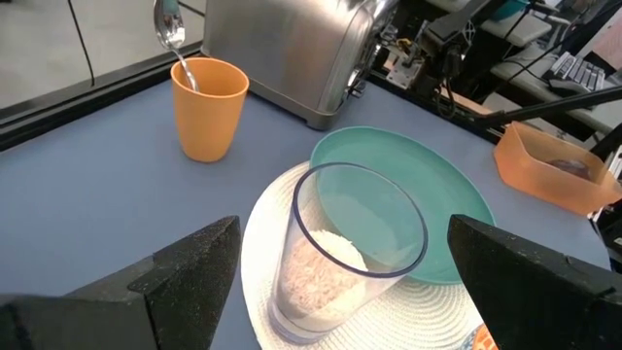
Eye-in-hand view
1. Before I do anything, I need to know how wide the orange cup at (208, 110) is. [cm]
Approximately 7.4 cm.
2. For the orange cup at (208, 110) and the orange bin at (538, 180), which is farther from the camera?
The orange bin.
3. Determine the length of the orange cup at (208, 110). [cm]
Approximately 11.8 cm.
